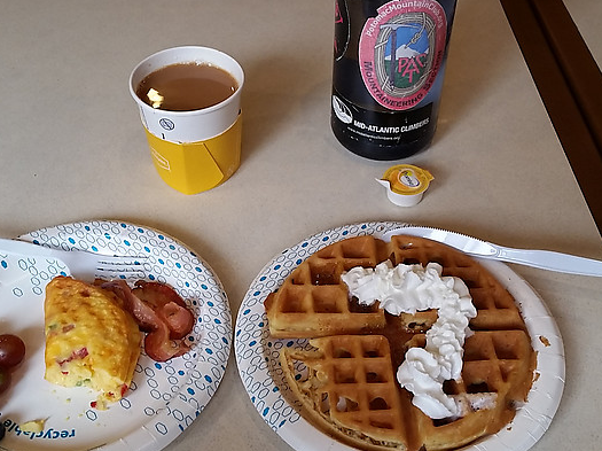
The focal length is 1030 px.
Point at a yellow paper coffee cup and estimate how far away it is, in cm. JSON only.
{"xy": [195, 130], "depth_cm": 73.2}
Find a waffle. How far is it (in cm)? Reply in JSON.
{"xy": [381, 345], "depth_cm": 65.4}
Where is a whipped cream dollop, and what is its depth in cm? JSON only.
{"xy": [438, 336], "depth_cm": 64.7}
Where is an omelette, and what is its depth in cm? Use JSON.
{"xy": [90, 339], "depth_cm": 64.7}
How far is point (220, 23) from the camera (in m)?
0.96
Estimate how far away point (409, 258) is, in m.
0.70
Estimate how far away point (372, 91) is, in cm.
74.3
